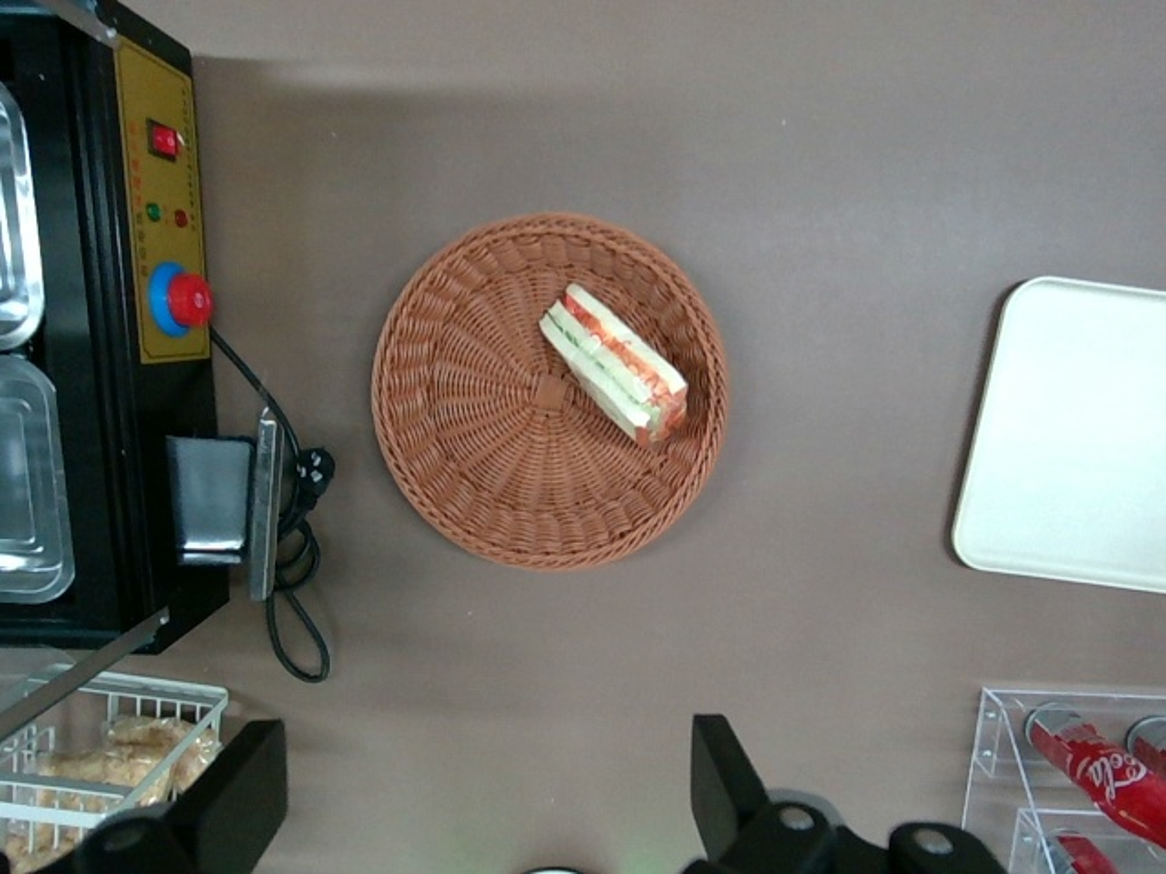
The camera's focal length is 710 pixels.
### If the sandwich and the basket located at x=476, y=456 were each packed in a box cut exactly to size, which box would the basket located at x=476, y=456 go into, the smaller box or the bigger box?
the bigger box

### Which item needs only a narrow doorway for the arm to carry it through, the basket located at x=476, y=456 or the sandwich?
the sandwich

